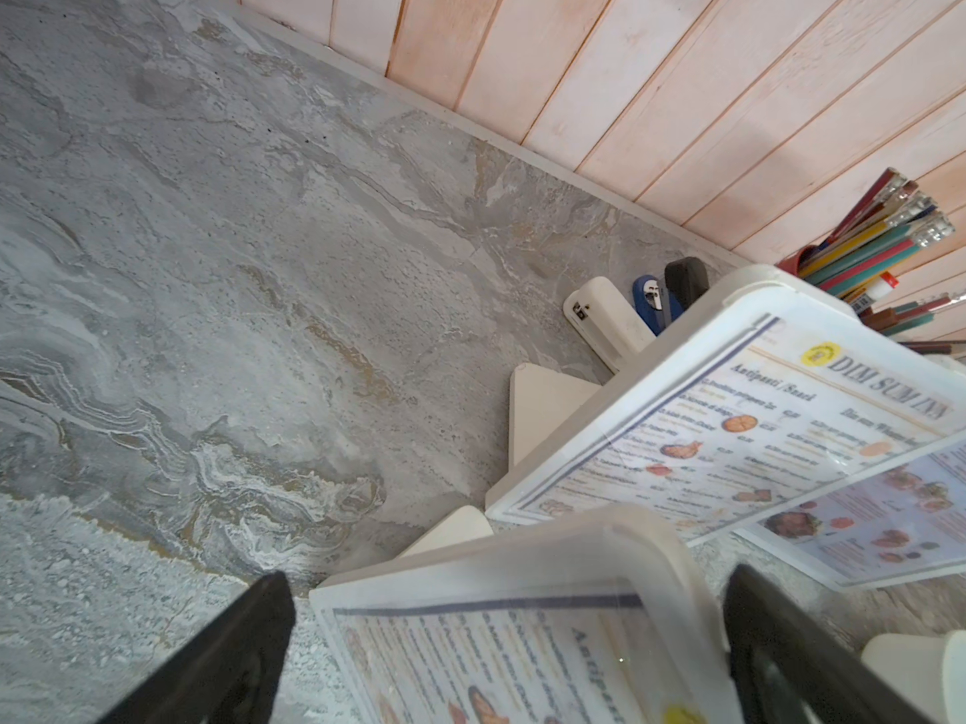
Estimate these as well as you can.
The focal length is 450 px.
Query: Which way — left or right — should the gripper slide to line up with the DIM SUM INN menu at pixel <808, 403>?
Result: right
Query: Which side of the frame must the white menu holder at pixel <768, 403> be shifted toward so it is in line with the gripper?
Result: left
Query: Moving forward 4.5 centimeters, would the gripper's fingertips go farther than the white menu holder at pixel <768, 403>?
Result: no
